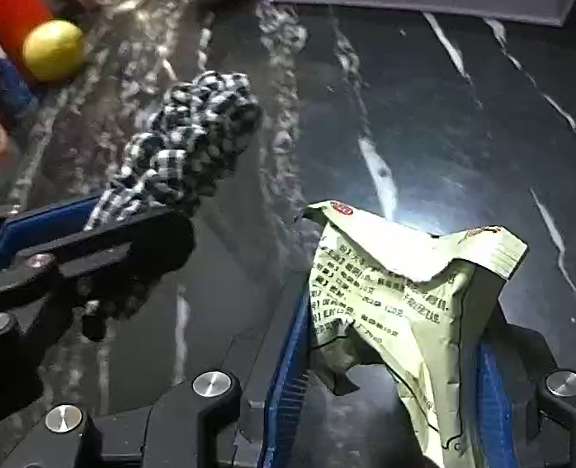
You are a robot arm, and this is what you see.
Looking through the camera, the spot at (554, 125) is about 18.6cm away.
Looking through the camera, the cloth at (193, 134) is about 15.0cm away.
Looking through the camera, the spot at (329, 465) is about 14.9cm away.
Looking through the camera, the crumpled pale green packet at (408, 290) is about 9.9cm away.
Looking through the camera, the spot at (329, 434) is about 15.5cm away.
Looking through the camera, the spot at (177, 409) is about 7.9cm away.
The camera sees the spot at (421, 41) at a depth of 25.4cm.
